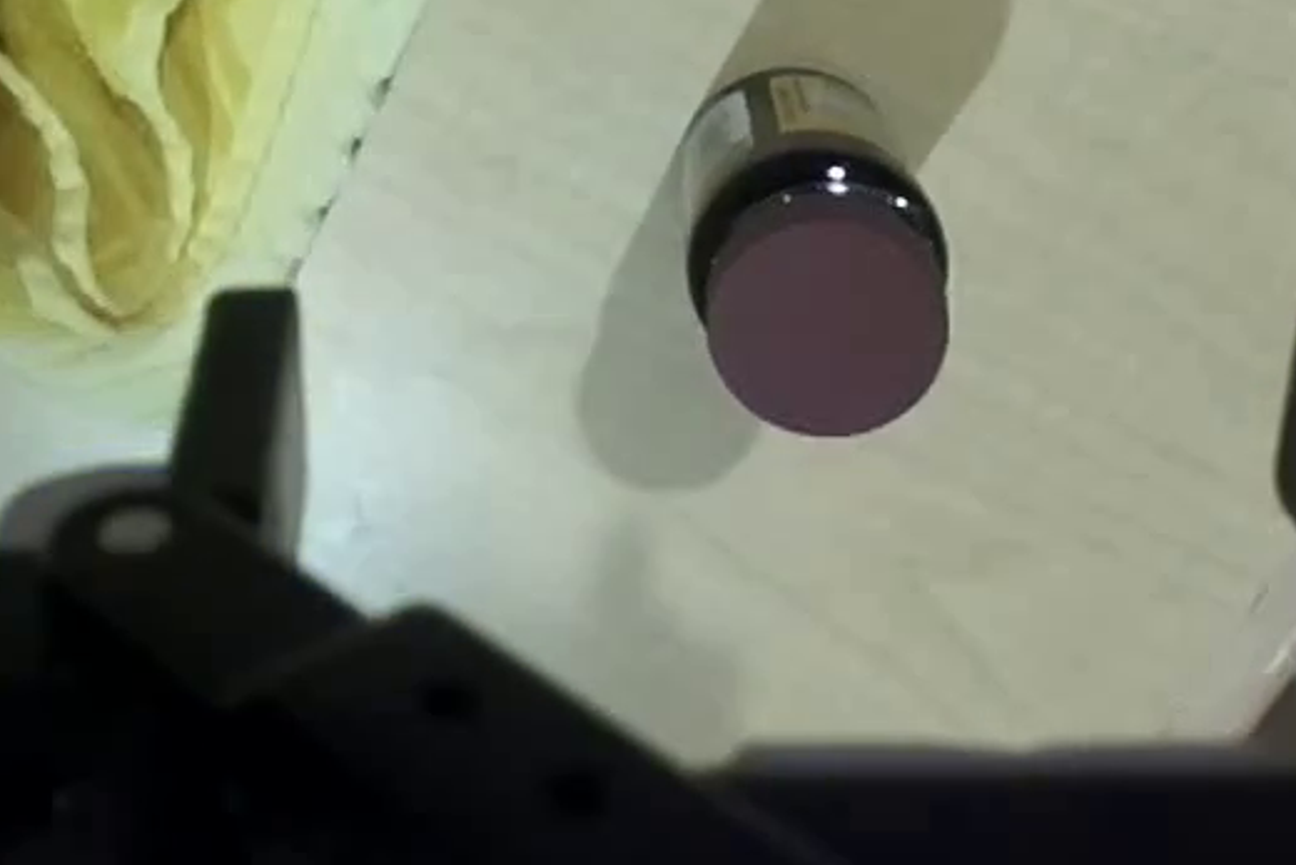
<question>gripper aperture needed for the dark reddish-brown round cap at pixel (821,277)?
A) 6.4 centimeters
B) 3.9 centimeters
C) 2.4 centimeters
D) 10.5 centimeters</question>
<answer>B</answer>
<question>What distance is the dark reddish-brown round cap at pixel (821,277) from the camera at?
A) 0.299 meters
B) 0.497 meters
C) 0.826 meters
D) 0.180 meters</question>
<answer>A</answer>
